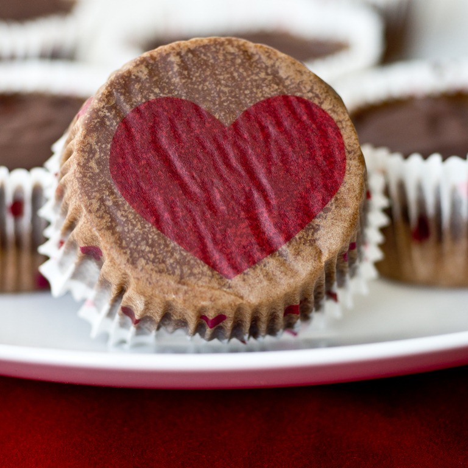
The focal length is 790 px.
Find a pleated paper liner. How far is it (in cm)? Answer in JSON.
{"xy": [204, 261], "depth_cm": 10.2}
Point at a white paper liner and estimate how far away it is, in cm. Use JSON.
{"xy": [164, 338], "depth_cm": 11.1}
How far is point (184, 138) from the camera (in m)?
0.108
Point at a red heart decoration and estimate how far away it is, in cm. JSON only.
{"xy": [228, 174], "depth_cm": 10.8}
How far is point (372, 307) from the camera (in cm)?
12.6
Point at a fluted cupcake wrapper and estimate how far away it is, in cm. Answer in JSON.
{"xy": [147, 332], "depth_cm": 10.9}
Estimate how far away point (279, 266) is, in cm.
10.3
